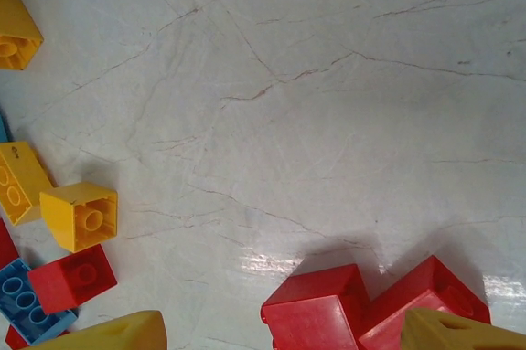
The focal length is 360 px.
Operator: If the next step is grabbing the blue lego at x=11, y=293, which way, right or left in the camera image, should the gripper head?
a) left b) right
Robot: a
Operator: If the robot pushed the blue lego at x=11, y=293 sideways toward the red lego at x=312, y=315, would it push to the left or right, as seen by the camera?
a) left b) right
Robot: b
